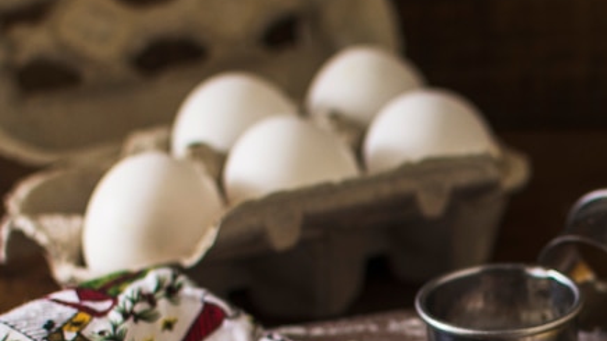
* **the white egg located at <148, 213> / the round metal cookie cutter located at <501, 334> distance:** 149 mm.
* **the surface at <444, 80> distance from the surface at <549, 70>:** 53 mm.
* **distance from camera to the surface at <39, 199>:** 695 mm.
